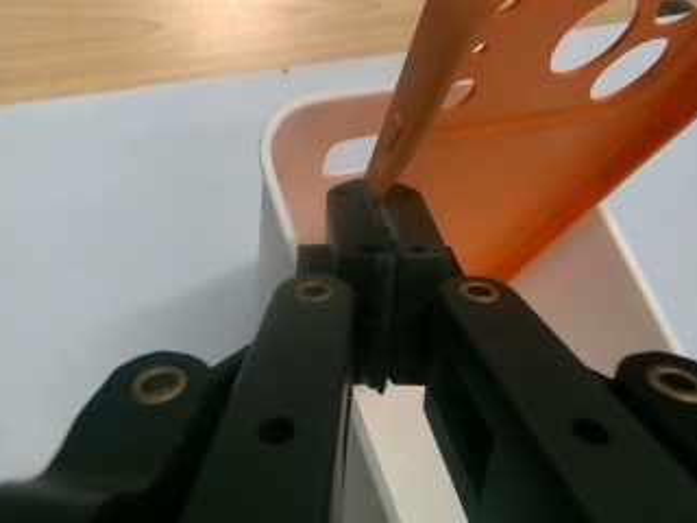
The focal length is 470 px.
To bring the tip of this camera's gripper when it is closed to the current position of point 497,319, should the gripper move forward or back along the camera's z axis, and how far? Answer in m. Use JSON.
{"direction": "back", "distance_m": 0.033}

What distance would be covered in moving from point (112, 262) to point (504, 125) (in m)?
0.16

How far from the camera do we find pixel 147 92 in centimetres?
22.9

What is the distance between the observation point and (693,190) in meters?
0.29

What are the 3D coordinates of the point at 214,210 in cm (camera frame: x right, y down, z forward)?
(-6.1, -2.3, 21.5)

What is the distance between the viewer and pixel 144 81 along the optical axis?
25.4cm

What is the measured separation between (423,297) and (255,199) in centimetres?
14.9

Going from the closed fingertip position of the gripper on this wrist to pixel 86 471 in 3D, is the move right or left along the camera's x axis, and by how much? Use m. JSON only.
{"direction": "left", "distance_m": 0.030}

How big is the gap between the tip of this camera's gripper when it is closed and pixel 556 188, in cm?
8.1

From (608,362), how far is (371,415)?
91 mm

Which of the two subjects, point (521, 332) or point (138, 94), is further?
point (138, 94)

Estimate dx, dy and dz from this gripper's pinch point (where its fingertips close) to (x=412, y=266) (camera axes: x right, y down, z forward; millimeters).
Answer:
(10, 6, -20)

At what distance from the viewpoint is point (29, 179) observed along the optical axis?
0.654 ft

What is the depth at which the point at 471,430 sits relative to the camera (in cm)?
7.6

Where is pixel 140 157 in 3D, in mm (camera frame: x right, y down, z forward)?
(-96, -48, 215)

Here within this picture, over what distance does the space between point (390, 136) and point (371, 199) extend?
1.9cm

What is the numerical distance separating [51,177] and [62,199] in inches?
0.47

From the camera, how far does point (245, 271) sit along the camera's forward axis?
0.21 meters

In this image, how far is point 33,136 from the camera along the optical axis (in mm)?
207

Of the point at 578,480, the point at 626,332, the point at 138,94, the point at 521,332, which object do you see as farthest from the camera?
the point at 138,94

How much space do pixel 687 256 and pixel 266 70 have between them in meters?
0.26

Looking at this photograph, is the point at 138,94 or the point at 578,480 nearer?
the point at 578,480

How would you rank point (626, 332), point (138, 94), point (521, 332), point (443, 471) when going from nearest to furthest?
point (521, 332) → point (626, 332) → point (443, 471) → point (138, 94)

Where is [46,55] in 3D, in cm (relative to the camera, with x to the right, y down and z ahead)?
(-16.1, -11.0, 24.6)

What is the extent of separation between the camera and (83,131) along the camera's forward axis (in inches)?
8.41

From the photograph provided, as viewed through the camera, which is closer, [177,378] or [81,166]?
[177,378]

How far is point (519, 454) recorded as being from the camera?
0.06 m
